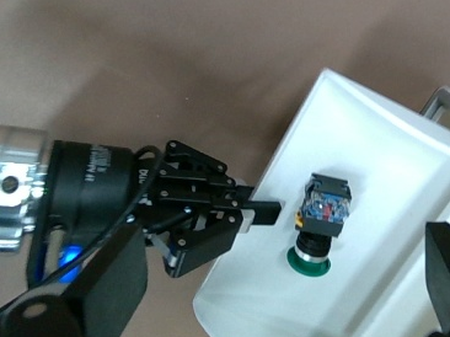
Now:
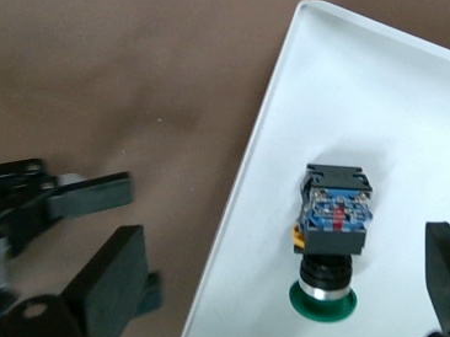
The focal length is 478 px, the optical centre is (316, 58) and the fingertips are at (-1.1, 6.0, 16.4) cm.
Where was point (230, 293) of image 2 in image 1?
[246, 247]
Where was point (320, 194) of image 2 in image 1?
[318, 196]
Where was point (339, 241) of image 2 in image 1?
[325, 227]
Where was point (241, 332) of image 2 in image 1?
[251, 275]
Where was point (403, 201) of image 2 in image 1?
[367, 204]
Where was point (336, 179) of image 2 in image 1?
[329, 187]
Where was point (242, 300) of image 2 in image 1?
[254, 253]
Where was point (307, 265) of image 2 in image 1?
[302, 238]
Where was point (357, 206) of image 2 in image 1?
[340, 206]
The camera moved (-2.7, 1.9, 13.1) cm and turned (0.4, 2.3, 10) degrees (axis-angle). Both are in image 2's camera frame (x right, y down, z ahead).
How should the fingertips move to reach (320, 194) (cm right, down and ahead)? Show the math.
Same point in image 1: (318, 196)
Lens distortion: small
With the camera's turn undone = (318, 196) rotated by (-0.4, -2.3, -10) degrees = (323, 199)
Disparity in y = 199 - 194 = 5 px, too small to triangulate
Estimated depth ~ 24.6 cm
Right of the camera = (x - centre x) * depth / focal length = (320 - 316) * 24.6 / 478 = 0.2 cm
Down from the camera = (y - centre y) * depth / focal length = (194 - 58) * 24.6 / 478 = 7.0 cm
From the fingertips = (right, down, depth) - fingertips = (0.2, 7.0, 24.6) - (-1.1, 6.0, 16.4) = (1.3, 1.0, 8.2) cm
If I closed now, would that point be between the fingertips? no
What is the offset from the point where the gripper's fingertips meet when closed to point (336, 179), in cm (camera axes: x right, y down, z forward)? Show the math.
Same point in image 1: (329, 187)
Lens distortion: small
With the camera's turn undone = (329, 187) rotated by (-0.4, -2.3, -10) degrees = (332, 188)
Disparity in y = 188 - 179 = 9 px, too small to triangulate
Estimated depth ~ 25.6 cm
Right of the camera = (x - centre x) * depth / focal length = (336 - 316) * 25.6 / 478 = 1.1 cm
Down from the camera = (y - centre y) * depth / focal length = (179 - 58) * 25.6 / 478 = 6.5 cm
From the fingertips = (right, down, depth) - fingertips = (1.1, 6.5, 25.6) - (-1.1, 6.0, 16.4) = (2.2, 0.5, 9.2) cm
If I closed now, would that point be between the fingertips? no
